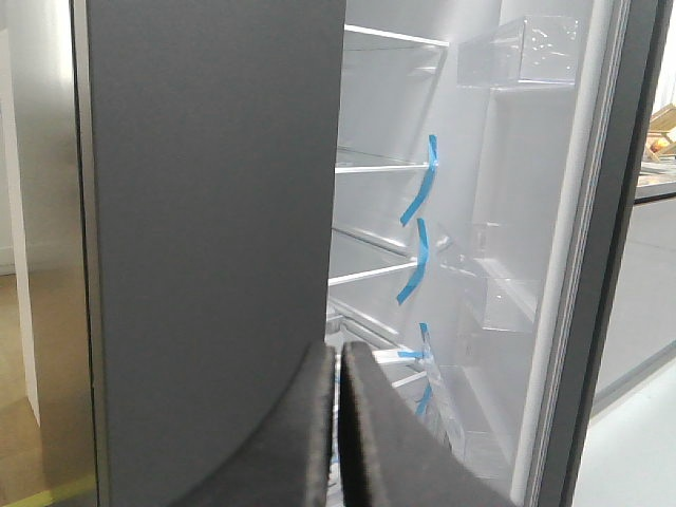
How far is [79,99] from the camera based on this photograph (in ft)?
1.753

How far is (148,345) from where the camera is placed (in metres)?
0.614

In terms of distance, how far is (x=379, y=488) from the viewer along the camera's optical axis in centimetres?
6.4

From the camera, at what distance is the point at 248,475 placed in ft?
0.216

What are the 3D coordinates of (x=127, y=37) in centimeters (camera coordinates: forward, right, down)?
(52.6, -21.2, -19.5)

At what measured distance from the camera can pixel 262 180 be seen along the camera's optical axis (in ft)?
2.141

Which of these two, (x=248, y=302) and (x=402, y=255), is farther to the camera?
(x=402, y=255)

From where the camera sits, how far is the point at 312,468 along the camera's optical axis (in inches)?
2.68

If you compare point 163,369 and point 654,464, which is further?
point 654,464

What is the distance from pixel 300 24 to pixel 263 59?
0.063 meters

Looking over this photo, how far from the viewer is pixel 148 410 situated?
2.074 feet

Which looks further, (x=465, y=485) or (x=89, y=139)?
(x=89, y=139)

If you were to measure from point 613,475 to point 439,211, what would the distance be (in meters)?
1.116

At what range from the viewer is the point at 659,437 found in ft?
5.717

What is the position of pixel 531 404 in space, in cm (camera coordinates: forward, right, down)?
(78.4, 28.9, 25.6)

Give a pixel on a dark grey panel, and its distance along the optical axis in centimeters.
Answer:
[212, 211], 62.7 centimeters

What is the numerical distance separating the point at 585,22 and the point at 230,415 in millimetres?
687

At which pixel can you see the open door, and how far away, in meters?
(607, 265), 0.699 meters

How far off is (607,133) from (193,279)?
0.541 metres
